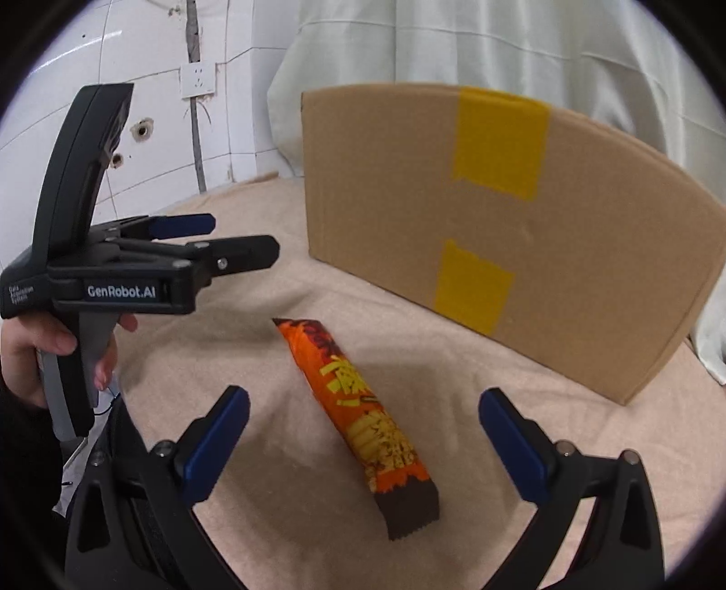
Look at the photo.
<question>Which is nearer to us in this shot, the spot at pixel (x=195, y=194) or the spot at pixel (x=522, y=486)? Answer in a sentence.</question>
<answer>I'd say the spot at pixel (x=522, y=486).</answer>
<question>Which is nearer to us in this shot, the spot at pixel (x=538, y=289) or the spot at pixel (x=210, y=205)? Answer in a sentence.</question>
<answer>I'd say the spot at pixel (x=538, y=289).</answer>
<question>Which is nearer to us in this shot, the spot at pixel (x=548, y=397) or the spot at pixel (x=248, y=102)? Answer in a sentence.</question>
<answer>I'd say the spot at pixel (x=548, y=397).</answer>
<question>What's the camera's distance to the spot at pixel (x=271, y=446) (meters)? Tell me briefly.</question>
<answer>Somewhere near 0.124 metres.</answer>
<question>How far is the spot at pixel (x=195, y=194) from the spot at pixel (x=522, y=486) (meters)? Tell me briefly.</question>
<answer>About 0.697 metres.</answer>
